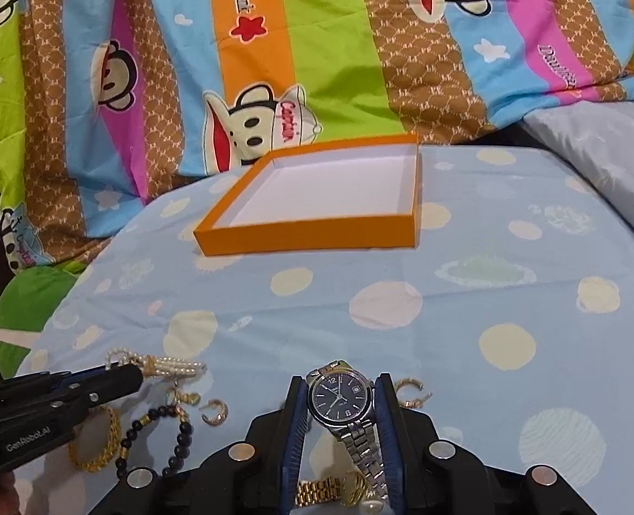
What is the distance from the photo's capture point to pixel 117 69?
59.6 cm

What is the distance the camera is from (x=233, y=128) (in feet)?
1.792

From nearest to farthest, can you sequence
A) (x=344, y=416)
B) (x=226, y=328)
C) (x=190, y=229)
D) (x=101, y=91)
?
(x=344, y=416), (x=226, y=328), (x=190, y=229), (x=101, y=91)

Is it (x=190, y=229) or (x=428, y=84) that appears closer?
(x=190, y=229)

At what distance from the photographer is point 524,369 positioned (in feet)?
0.505

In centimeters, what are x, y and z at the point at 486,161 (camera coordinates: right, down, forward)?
(20.2, -12.3, 36.5)

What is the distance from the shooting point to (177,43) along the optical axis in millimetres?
512

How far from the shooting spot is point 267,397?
0.185 meters

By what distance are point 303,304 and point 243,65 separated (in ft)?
1.648

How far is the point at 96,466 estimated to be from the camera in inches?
6.47

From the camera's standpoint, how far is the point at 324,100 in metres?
0.540

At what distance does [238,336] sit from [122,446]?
0.383 ft

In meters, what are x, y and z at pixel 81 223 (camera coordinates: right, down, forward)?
(-0.498, -0.090, 0.594)

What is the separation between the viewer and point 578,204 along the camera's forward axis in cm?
26.0

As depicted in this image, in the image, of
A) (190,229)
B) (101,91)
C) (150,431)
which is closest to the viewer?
(150,431)

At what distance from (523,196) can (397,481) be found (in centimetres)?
31.4

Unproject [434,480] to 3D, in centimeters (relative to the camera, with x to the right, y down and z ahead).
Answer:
(2.5, 4.8, 5.9)

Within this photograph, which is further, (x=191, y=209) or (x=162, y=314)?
(x=191, y=209)

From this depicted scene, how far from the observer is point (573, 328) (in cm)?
16.2

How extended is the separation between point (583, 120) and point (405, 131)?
11.22 inches

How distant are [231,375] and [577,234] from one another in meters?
0.296

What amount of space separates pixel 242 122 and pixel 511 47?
1.635 feet

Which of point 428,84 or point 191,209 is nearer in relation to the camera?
point 191,209
